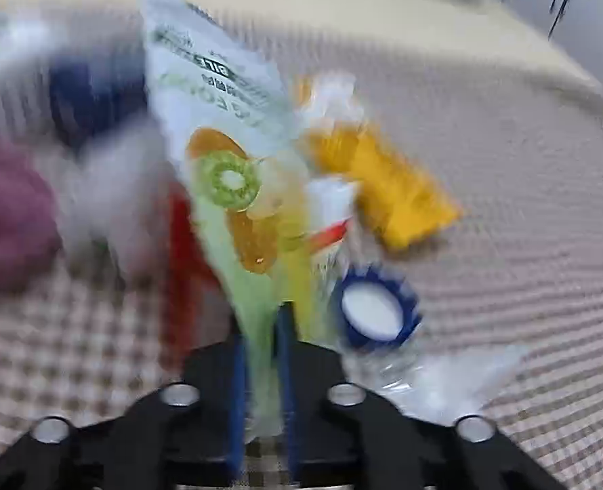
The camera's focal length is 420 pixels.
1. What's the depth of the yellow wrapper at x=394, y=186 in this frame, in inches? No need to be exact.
12
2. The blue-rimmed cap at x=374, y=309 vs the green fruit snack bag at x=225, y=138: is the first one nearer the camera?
nope
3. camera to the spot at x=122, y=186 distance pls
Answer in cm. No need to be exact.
18
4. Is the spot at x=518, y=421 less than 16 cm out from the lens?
nope
